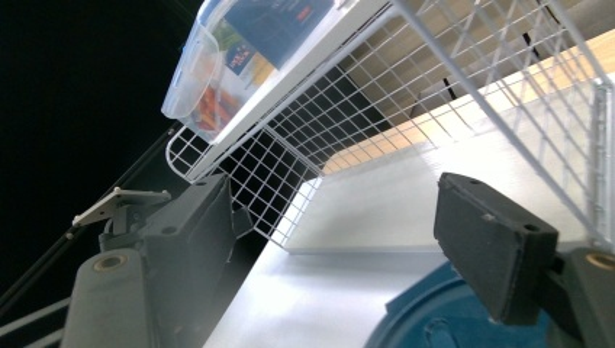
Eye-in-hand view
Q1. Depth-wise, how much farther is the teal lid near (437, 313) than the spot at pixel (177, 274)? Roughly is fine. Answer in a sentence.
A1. Seen from the camera, the teal lid near (437, 313) lies further off than the spot at pixel (177, 274) by about 9 cm.

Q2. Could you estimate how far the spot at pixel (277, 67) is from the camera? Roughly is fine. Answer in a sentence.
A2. The estimated depth of the spot at pixel (277, 67) from the camera is 23 cm.

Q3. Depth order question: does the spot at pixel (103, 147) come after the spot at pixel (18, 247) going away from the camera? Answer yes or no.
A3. yes

